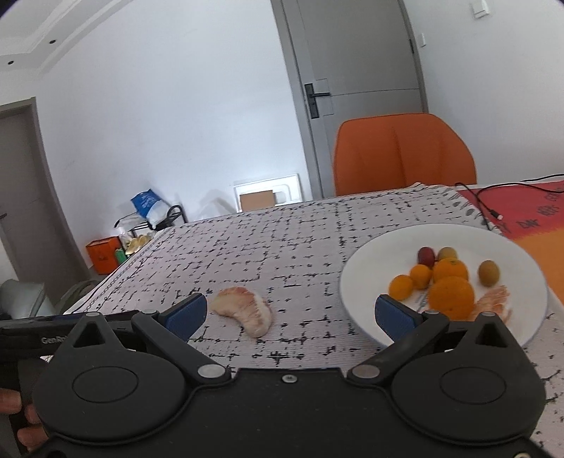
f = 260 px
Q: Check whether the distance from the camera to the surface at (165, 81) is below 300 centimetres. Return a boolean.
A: true
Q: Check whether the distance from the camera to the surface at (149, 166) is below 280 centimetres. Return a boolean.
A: true
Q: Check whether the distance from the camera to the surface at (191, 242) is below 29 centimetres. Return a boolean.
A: false
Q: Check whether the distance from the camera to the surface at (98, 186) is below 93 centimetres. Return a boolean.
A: false
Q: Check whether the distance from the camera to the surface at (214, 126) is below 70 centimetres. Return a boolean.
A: false
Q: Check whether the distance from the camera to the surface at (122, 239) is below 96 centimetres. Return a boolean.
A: false
